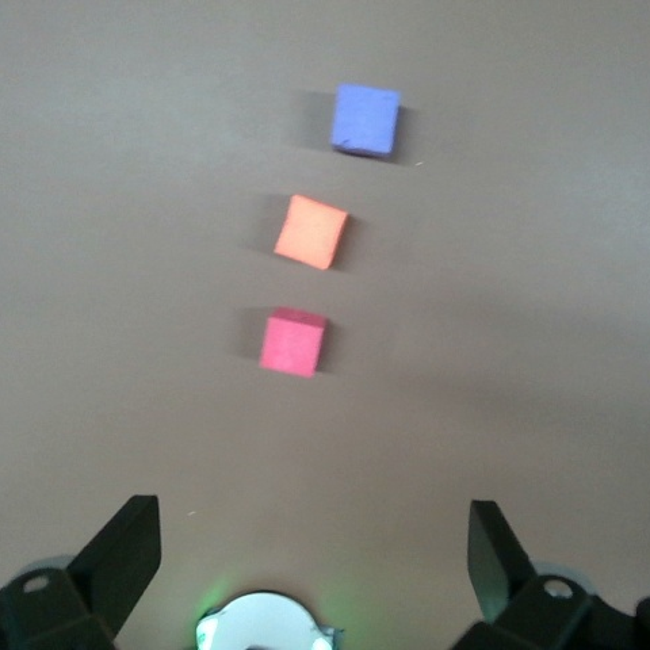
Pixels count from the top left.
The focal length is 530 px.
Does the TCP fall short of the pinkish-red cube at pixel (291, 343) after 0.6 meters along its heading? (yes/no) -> No
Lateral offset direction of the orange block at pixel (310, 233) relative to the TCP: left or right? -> left
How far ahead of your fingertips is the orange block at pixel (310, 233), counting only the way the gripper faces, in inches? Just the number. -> 15.8
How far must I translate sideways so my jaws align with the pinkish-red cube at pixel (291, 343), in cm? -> left 5.3
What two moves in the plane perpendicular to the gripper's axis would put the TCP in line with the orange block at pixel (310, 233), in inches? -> left 1.2, up 5.1
